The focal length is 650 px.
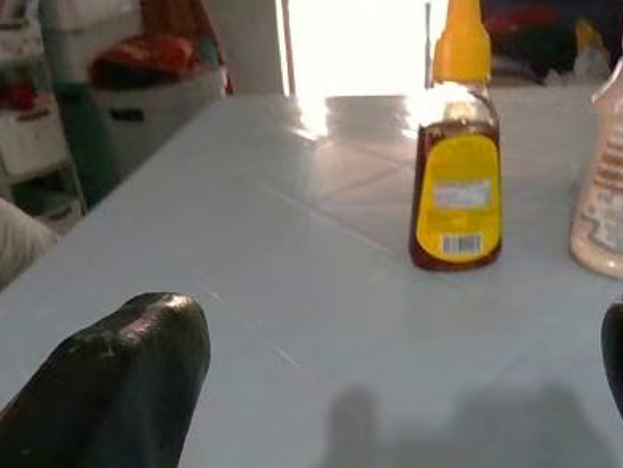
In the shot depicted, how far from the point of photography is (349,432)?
0.867 ft

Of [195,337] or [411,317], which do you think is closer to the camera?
[195,337]

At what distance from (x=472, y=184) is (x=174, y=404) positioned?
11.80 inches

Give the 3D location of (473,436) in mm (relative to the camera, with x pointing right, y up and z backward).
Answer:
(65, -82, -254)

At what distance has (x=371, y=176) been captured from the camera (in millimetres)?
566

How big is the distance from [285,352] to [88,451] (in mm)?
262

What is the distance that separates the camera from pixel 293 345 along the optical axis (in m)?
0.33

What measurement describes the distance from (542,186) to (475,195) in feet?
0.55

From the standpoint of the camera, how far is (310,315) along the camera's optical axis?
35.7cm

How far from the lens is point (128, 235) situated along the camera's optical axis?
0.49 metres

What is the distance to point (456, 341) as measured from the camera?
1.048 ft

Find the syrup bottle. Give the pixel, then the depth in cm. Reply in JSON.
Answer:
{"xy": [457, 189], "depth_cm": 36.5}

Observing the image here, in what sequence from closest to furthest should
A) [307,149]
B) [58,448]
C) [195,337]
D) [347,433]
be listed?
[58,448], [195,337], [347,433], [307,149]

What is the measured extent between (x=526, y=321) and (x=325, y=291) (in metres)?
0.12

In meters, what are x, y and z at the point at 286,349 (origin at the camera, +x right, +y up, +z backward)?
(-0.012, -0.058, -0.328)

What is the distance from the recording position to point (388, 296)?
368 mm

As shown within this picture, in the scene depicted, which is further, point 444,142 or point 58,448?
point 444,142

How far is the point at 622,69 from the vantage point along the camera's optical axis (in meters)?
0.33
